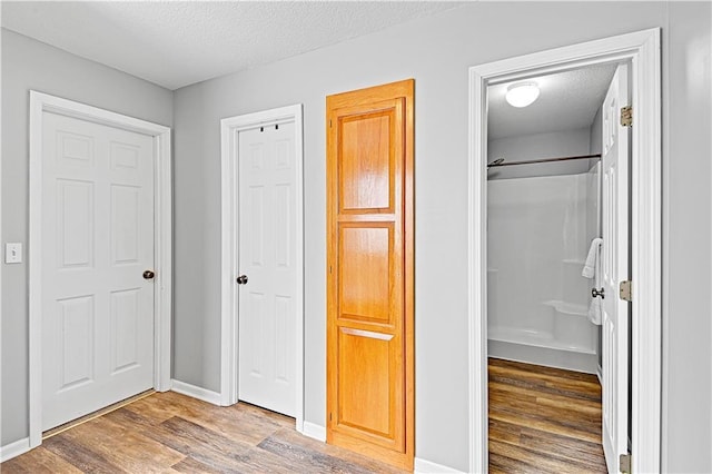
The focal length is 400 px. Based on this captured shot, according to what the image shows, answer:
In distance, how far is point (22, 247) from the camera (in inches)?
93.3

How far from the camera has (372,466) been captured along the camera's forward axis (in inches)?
87.7

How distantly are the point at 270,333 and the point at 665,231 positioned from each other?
2398mm

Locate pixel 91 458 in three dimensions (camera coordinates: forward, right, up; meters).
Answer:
(2.28, -1.51, -1.27)

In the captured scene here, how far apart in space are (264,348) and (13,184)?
1.85 m

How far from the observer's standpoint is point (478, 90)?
2014 mm

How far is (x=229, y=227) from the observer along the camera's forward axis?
2.99 metres

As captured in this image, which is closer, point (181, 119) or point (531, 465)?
point (531, 465)

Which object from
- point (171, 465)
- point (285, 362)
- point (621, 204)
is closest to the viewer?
point (621, 204)

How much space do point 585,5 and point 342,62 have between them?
130 cm

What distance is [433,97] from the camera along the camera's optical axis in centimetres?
215

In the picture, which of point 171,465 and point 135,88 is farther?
point 135,88

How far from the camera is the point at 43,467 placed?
86.5 inches

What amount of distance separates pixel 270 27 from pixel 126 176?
5.36 ft

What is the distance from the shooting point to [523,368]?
155 inches

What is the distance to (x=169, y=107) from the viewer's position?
3.26m

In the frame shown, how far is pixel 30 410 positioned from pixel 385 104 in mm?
2775

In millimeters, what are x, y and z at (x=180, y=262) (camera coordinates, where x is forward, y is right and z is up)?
(3244, -1428, -204)

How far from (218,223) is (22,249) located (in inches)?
45.8

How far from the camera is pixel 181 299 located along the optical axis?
10.6ft

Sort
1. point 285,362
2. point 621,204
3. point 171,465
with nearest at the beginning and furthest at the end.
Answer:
point 621,204 → point 171,465 → point 285,362

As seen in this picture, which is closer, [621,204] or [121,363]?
[621,204]

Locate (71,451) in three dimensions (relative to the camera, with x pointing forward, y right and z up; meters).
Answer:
(2.36, -1.68, -1.27)
